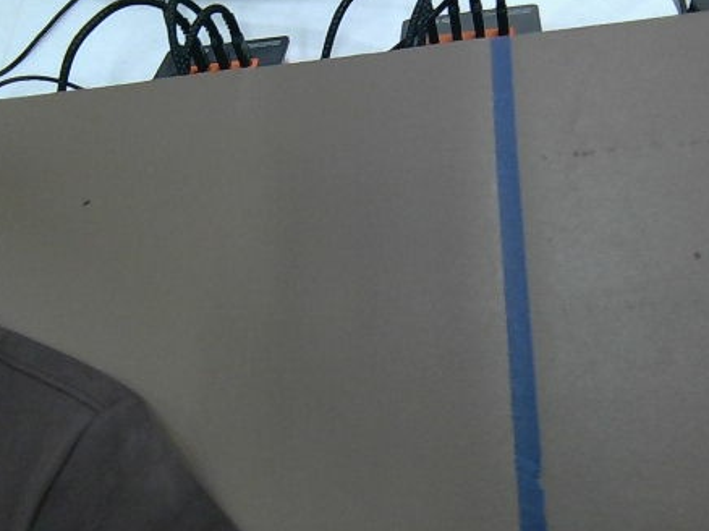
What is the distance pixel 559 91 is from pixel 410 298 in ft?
0.426

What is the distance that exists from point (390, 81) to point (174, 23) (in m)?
0.191

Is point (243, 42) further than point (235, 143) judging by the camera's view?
Yes

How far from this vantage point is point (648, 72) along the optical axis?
0.361 m

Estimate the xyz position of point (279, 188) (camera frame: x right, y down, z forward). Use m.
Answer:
(-0.037, -0.038, 0.374)

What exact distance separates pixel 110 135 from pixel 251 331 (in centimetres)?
15.2

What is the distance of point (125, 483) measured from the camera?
316mm

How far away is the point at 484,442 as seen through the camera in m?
0.293

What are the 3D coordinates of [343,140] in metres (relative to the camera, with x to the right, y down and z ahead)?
(-0.005, -0.063, 0.380)

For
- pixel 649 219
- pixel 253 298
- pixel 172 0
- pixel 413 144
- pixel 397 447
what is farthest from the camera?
pixel 172 0

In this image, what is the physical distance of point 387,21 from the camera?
542mm

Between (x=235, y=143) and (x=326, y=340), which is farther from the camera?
(x=235, y=143)

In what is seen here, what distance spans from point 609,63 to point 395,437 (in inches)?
8.33

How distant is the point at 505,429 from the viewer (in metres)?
0.293

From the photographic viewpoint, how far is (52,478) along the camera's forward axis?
0.324 metres

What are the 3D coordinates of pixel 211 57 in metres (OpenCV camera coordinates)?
(-0.100, -0.146, 0.535)

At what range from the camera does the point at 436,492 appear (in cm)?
28.8

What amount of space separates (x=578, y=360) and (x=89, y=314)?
0.227 metres

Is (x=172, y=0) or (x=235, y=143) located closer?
(x=235, y=143)

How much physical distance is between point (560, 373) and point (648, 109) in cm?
13.9

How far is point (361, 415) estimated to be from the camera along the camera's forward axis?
1.014 ft

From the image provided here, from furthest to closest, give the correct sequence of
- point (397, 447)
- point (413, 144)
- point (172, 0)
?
1. point (172, 0)
2. point (413, 144)
3. point (397, 447)

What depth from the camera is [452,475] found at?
290mm
